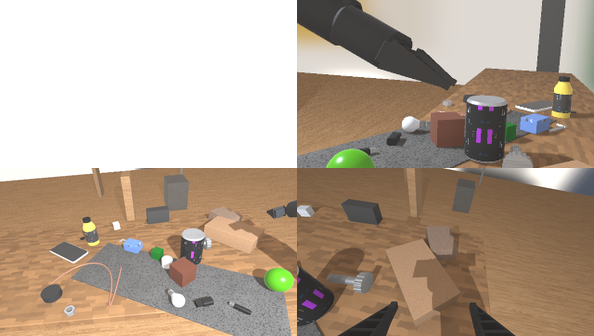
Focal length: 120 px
The distance between the lens and the cube at <305, 210> is 417 mm.
Between the bolt at <359, 283> and the box at <441, 242>, the one closer to the camera is the bolt.
In this image, the depth of the block at <362, 211> is roughly 414 mm.
Pixel <531, 327> and pixel <346, 212> differ in depth, and the closer of them is pixel <346, 212>.
Taking depth into account, the box at <441, 242> and the block at <362, 211> are 306 mm apart.
The distance from the camera to pixel <418, 179> comes out to 1417 mm.
